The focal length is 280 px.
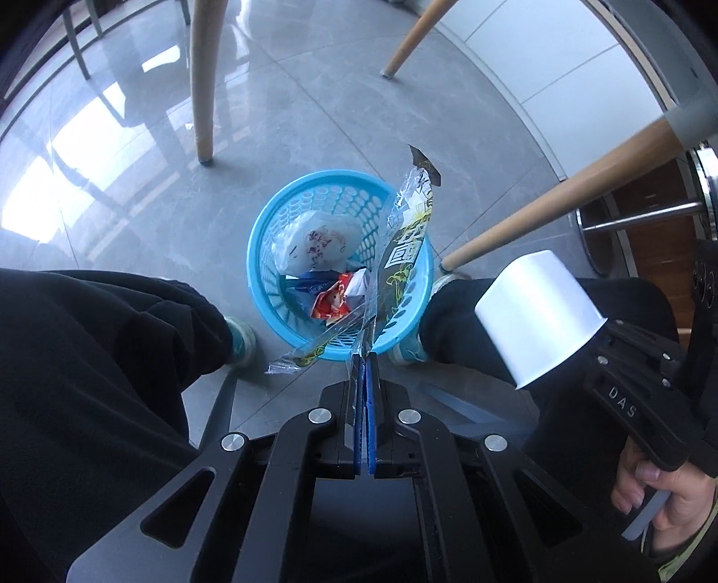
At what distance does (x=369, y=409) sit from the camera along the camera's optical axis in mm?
87

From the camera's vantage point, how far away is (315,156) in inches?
24.27

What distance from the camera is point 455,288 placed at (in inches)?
21.46

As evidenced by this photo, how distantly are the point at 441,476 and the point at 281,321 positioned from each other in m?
0.32

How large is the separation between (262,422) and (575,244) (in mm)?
1354

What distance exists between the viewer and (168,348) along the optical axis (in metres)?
0.18

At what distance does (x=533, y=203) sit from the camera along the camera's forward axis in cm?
36.3

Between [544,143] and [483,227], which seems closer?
[483,227]

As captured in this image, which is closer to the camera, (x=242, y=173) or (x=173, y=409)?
(x=173, y=409)

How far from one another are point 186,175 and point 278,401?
575mm

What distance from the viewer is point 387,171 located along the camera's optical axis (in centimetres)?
67.5

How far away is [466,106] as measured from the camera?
2.611ft

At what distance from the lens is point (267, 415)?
0.56 metres

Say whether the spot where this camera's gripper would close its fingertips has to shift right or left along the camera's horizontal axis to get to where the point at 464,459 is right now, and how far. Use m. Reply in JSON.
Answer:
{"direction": "right", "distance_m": 0.030}

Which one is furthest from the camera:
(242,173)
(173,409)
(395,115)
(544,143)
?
(544,143)

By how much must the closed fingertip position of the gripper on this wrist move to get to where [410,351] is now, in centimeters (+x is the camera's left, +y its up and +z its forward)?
(-10.0, -8.1, 44.0)

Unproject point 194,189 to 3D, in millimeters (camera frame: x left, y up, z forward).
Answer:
(394, 252, 521)

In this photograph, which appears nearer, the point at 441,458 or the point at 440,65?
the point at 441,458

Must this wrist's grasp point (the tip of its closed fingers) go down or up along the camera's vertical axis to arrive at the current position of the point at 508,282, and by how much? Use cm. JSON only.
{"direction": "up", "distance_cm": 4.2}

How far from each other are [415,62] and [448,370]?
1.08m

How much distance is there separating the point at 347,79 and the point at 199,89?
545 mm

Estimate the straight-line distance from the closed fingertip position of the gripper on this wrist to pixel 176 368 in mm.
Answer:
166

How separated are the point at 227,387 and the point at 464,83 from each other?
1.27 m

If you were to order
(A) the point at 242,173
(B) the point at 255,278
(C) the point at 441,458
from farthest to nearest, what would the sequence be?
1. (A) the point at 242,173
2. (B) the point at 255,278
3. (C) the point at 441,458

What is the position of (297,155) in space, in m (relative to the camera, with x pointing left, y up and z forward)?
(0.161, 0.347, 0.603)

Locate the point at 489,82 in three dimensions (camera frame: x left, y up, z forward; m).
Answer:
(-0.570, 0.970, 0.865)

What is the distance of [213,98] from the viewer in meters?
0.33
